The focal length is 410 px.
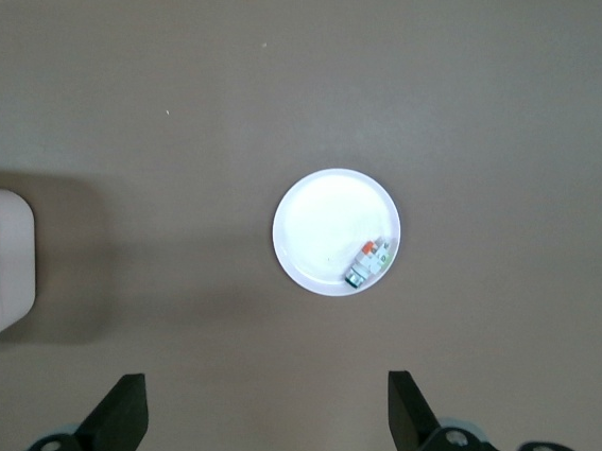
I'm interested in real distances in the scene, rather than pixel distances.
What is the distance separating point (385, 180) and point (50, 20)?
1.727 ft

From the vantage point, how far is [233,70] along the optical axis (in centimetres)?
58.3

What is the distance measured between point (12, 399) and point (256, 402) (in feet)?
1.26

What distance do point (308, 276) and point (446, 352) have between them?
248mm

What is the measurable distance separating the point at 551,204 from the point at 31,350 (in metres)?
0.82

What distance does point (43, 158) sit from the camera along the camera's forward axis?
0.59 meters

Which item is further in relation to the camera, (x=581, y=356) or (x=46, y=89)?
(x=581, y=356)

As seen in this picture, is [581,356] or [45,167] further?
[581,356]

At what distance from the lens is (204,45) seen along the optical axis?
1.896ft

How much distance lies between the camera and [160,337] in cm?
62.2

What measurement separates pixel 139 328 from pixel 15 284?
177 millimetres

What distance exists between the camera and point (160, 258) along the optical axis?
1.999ft

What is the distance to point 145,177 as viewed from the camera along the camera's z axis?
1.955 ft

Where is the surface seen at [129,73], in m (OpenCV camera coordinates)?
(-0.245, -0.216, 0.579)

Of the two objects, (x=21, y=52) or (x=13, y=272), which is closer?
(x=13, y=272)

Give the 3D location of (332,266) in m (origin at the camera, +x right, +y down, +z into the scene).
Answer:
(0.047, 0.062, 0.615)

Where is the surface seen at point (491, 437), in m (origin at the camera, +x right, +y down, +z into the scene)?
(0.305, 0.341, 0.653)

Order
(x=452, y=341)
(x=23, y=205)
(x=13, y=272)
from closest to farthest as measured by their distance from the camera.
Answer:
1. (x=13, y=272)
2. (x=23, y=205)
3. (x=452, y=341)

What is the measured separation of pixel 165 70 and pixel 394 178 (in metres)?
0.36

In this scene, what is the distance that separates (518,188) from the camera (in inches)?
24.04

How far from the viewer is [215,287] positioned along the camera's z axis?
0.62 metres

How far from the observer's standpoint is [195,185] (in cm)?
59.9

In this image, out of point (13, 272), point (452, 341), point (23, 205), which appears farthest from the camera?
point (452, 341)
